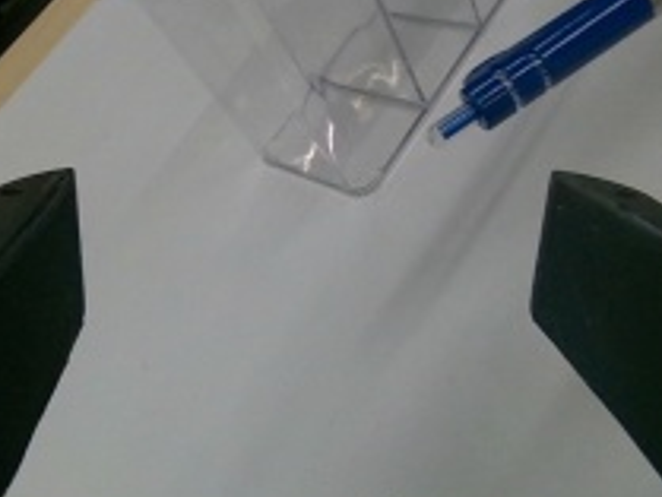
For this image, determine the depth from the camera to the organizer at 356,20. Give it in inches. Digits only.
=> 8.4
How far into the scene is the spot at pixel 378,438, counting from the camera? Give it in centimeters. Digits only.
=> 20.8
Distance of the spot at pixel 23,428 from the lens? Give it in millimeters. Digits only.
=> 84
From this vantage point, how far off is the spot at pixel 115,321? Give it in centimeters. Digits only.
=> 27.4
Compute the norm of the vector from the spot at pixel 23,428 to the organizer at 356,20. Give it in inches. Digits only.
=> 6.6
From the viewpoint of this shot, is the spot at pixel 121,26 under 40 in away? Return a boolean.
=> True
